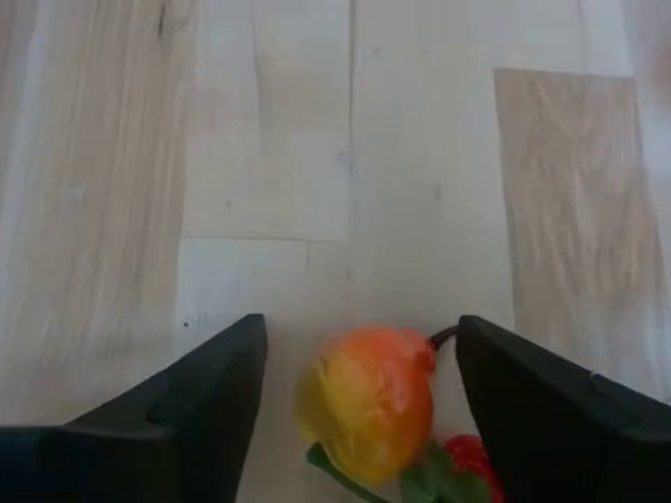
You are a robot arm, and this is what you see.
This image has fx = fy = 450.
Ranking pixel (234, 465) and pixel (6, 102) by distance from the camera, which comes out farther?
Comparing how far pixel (234, 465) and pixel (6, 102) are from the camera, the farther is pixel (6, 102).
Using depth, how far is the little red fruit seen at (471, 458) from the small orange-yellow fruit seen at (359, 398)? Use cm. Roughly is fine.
A straight line from the little red fruit seen at (471, 458) to the small orange-yellow fruit seen at (359, 398) would be 3 cm long.
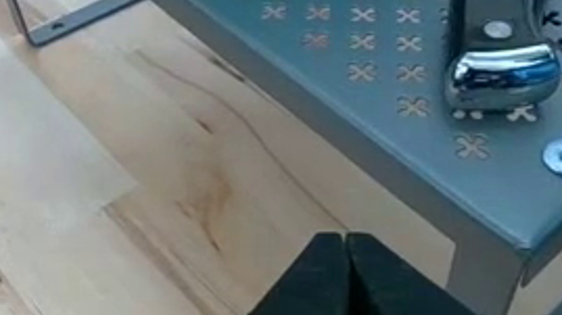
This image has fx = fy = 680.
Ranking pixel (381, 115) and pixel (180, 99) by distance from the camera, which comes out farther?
Comparing how far pixel (381, 115) and pixel (180, 99) are from the camera, the farther is pixel (180, 99).
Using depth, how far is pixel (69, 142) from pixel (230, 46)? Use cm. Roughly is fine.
A straight line from pixel (69, 142) to pixel (230, 46) would be 19 cm long.
